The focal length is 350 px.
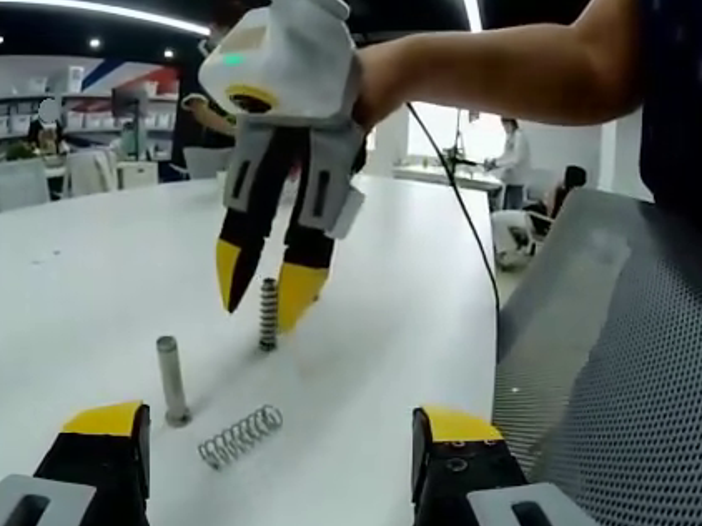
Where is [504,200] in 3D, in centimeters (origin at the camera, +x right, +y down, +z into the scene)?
(175.8, -66.9, 366.3)

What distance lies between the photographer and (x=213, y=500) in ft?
0.447

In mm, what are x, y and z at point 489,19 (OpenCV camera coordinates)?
(1794, -2794, 3199)

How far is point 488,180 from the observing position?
3.358 meters

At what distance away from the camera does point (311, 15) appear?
0.131 m

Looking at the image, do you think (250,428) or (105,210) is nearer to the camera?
(250,428)

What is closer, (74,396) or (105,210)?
(74,396)

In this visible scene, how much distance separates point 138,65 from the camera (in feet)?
12.373

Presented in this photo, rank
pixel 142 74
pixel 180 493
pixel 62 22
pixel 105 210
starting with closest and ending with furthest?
pixel 180 493, pixel 105 210, pixel 62 22, pixel 142 74

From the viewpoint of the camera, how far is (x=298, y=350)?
0.282 m

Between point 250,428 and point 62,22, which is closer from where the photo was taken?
point 250,428

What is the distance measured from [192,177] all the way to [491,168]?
10.664 ft

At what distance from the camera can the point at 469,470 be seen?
2.95 inches

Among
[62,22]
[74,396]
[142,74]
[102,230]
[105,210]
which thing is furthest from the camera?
[142,74]

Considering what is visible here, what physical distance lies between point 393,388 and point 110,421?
201 millimetres

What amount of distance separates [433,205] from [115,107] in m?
4.381

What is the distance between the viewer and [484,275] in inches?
20.03

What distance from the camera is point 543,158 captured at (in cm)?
372.9

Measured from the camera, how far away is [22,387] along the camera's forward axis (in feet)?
0.515

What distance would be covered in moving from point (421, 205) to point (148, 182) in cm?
279.5

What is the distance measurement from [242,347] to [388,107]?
21.5 cm

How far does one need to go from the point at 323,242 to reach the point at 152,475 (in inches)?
6.49

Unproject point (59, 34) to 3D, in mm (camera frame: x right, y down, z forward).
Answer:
(-3602, -2971, 2583)
